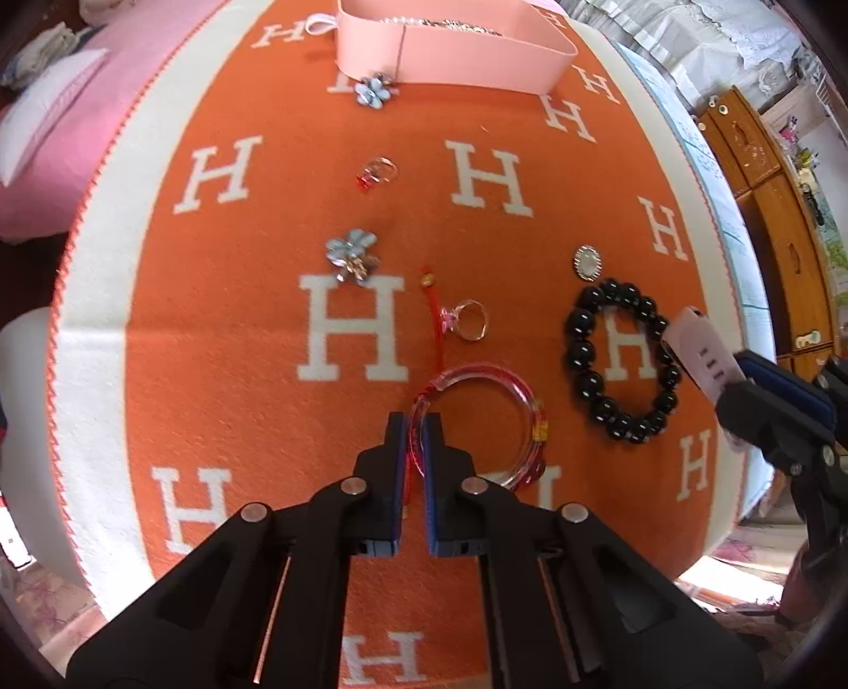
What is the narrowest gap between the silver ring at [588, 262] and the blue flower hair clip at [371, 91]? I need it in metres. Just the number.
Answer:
0.138
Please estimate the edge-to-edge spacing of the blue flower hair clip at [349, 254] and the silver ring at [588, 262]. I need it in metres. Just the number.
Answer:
0.103
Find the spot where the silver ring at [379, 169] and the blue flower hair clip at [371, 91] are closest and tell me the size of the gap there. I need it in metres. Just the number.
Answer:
0.041
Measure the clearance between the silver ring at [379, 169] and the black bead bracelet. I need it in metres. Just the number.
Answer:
0.108
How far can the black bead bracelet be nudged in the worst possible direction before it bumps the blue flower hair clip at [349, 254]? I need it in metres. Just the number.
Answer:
0.092
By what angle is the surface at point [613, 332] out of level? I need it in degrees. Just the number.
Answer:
0
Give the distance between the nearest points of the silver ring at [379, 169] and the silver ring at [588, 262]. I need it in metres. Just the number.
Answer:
0.102
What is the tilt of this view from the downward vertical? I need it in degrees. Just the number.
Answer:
14
